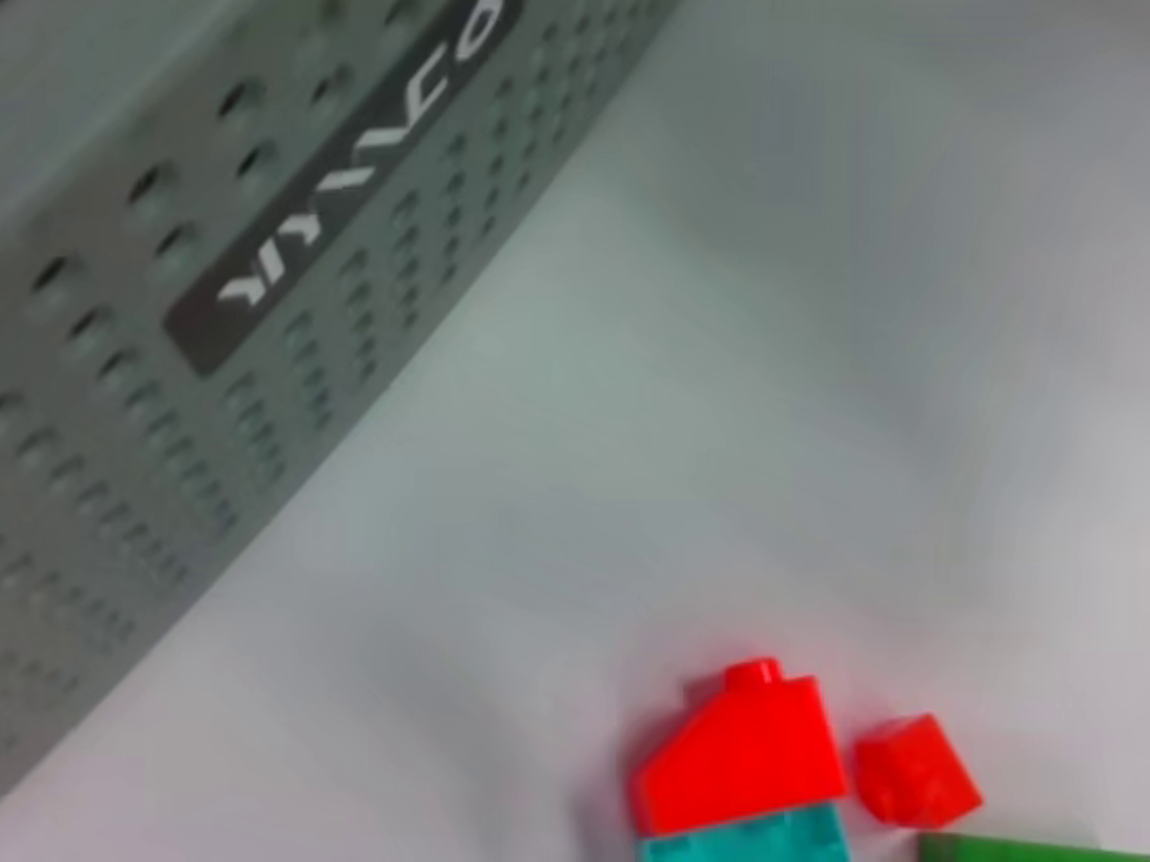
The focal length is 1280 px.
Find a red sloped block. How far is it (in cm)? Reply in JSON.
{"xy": [755, 755], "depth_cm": 20.6}
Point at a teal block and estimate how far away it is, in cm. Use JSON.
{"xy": [764, 831], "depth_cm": 20.6}
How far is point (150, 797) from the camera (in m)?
0.210
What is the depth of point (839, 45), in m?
0.262
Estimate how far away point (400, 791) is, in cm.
21.3
